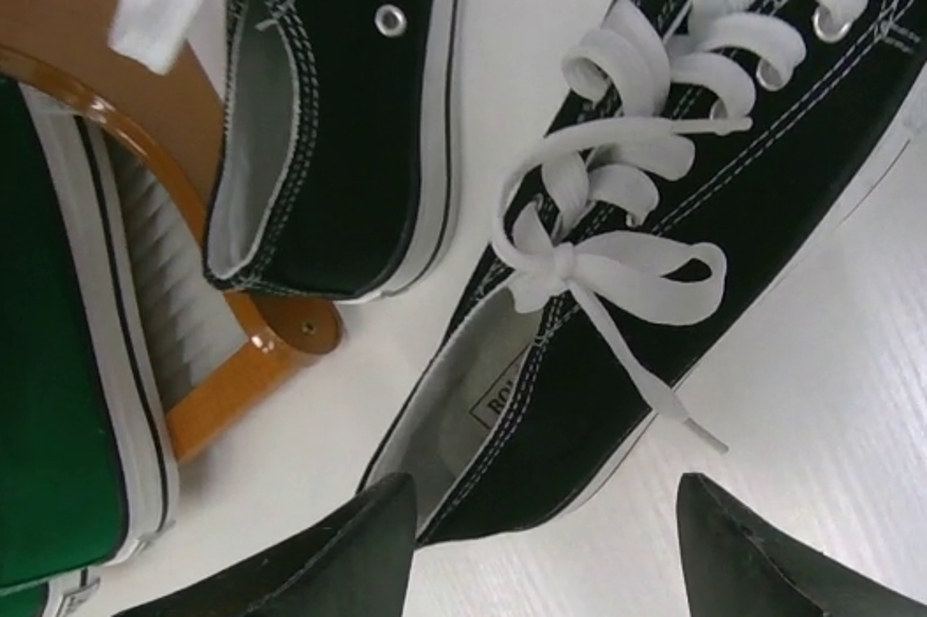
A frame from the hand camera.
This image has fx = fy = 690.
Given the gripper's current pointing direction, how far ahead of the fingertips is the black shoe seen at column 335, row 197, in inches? Roughly 3.8 in.
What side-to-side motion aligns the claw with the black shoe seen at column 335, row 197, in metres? 0.064 m left, more or less.
